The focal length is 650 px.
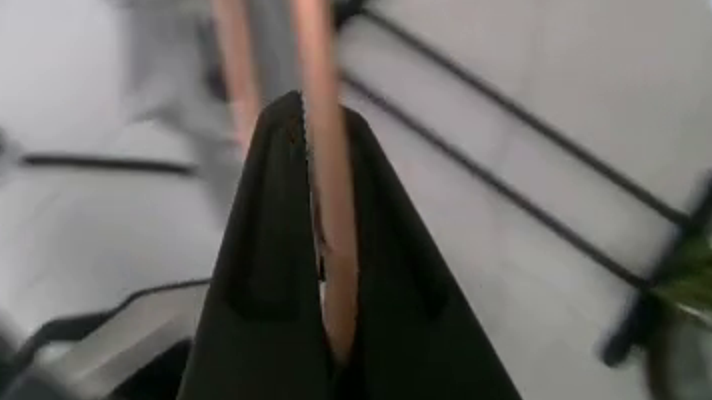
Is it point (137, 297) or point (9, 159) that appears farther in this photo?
point (9, 159)

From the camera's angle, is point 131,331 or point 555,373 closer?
point 131,331

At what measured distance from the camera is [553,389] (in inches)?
43.56

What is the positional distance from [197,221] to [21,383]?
77.1 centimetres

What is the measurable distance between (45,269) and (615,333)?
37.39 inches

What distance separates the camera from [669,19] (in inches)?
52.30

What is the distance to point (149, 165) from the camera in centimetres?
112.8

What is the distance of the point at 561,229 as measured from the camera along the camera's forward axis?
117.9 centimetres

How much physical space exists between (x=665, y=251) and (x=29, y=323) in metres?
1.073

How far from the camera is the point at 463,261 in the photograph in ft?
3.764

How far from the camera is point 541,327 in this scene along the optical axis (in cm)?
113.1

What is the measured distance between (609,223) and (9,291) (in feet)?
3.394

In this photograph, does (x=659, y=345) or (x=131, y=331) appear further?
(x=659, y=345)

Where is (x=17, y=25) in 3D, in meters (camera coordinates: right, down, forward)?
(-0.680, -0.350, 1.187)

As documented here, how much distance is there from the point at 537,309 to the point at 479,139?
1.009 feet

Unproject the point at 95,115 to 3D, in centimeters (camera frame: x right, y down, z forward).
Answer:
(-49.0, -15.8, 114.9)

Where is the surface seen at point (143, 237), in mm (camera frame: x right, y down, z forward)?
(-370, 65, 1092)

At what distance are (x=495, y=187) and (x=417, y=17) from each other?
0.370 m

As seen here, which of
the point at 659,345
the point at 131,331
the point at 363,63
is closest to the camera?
the point at 131,331

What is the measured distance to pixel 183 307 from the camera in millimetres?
857

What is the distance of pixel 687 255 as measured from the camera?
788 millimetres

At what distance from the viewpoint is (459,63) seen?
1.263m

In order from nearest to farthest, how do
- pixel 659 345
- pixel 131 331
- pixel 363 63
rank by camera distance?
pixel 131 331, pixel 659 345, pixel 363 63
